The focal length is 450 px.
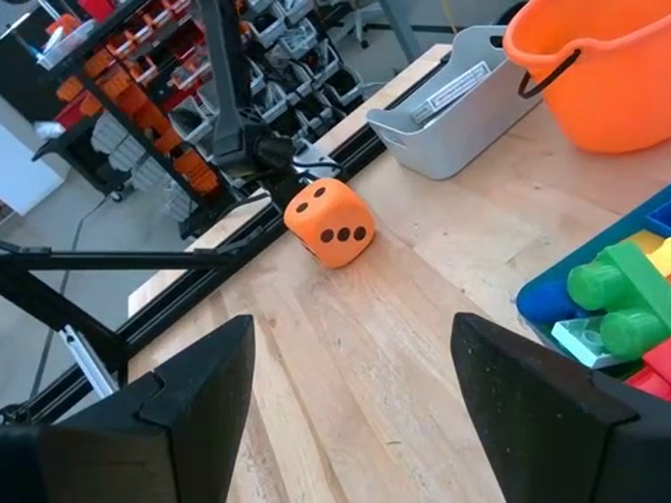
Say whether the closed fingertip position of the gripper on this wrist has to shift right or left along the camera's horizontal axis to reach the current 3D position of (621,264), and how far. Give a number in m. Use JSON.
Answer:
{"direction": "right", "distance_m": 0.157}

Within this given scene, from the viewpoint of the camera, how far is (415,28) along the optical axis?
3240mm

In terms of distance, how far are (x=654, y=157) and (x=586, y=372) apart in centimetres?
43.8

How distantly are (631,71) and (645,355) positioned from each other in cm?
24.9

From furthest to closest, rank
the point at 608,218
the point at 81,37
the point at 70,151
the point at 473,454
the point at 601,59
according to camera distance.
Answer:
1. the point at 70,151
2. the point at 81,37
3. the point at 608,218
4. the point at 601,59
5. the point at 473,454

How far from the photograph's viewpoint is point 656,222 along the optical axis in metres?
0.310

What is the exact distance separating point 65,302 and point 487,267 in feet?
1.805

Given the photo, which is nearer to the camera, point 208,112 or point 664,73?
point 664,73

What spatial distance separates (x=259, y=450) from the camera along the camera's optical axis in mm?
432

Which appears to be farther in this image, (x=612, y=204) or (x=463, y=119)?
(x=463, y=119)

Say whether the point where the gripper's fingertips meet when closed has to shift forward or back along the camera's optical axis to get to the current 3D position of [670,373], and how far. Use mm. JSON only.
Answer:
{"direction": "forward", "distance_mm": 108}

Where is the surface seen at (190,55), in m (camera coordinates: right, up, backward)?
(-0.671, 0.908, -2.048)

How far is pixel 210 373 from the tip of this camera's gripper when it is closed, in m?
0.045

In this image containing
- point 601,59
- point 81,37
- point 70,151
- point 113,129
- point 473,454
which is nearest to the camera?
point 473,454

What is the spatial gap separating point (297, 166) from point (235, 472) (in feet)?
1.410

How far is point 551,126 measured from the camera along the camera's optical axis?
1.720 feet

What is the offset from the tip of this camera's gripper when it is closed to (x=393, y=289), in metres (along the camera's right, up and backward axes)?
(0.057, -0.021, -0.373)

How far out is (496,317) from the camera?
39.7cm

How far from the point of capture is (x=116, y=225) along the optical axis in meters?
3.645

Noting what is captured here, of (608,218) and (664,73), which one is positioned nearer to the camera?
(664,73)

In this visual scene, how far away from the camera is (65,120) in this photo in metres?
3.460

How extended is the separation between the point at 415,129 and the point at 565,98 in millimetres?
251

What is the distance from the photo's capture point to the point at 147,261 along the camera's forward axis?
617mm

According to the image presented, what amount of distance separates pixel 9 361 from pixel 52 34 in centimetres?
228.6

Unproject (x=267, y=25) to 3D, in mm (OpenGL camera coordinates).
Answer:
(-310, 1024, -2032)

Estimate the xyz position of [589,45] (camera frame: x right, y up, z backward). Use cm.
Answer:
(19.0, 15.5, -35.0)

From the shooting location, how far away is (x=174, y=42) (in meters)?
2.031
